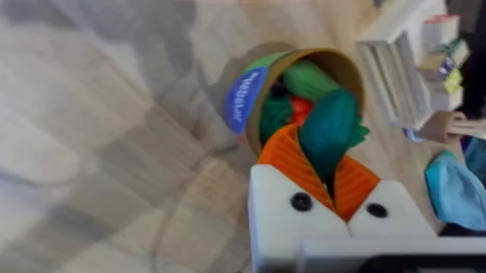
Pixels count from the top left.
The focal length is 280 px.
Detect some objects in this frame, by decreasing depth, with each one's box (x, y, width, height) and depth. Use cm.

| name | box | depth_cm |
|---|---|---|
| light blue fabric bag | [425, 151, 61, 80] | 59.3 |
| white shelf | [357, 0, 90, 129] | 38.5 |
| light green toy vegetable | [283, 60, 56, 42] | 27.6 |

